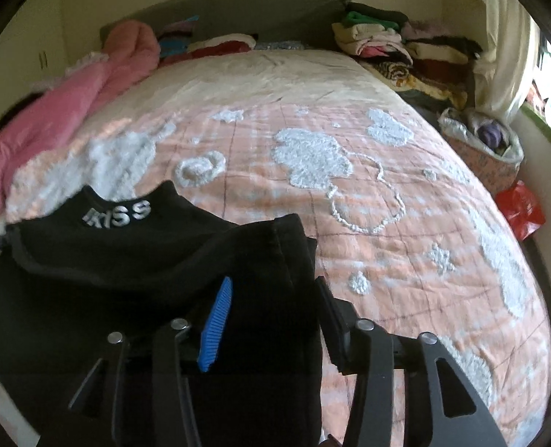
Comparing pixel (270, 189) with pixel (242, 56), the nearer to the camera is pixel (270, 189).
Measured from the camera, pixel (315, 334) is one hundred three millimetres away.
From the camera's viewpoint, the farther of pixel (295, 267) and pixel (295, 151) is pixel (295, 151).
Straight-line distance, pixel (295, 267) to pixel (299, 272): four millimetres.
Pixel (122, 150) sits two hundred ninety-two millimetres from the camera.
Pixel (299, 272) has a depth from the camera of one hundred nineteen millimetres.
